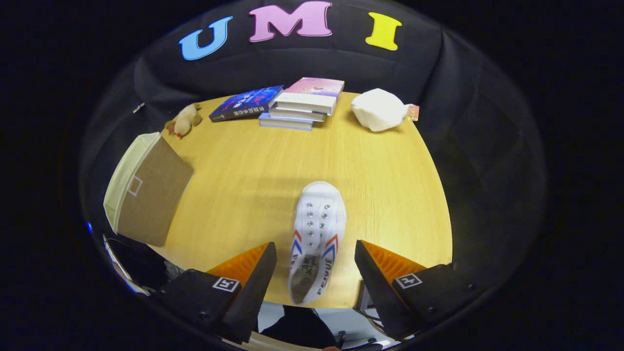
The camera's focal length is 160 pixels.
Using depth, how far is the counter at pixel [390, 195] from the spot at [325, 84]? roughly 17.1 inches
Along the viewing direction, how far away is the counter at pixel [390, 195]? roughly 12.3 inches
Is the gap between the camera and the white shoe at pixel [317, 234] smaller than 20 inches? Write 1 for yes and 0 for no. 1
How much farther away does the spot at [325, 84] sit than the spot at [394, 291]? roughly 14.6 inches
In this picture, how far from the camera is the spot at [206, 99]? roughly 25.7 inches
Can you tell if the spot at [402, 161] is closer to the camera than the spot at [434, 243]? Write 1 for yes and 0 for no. 0
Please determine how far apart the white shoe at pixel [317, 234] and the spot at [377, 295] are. roughly 6.1 inches
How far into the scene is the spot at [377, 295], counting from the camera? roughly 2.9 inches
